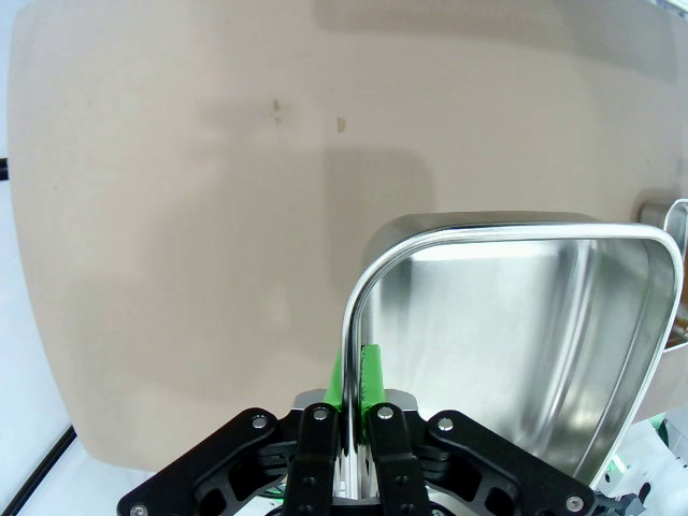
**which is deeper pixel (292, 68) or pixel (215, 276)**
pixel (215, 276)

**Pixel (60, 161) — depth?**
31.5 cm

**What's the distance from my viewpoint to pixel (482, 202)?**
34.5 cm

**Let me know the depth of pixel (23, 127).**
30.1 cm

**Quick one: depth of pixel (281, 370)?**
38.5 cm

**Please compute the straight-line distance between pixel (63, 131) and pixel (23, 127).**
6.6 cm

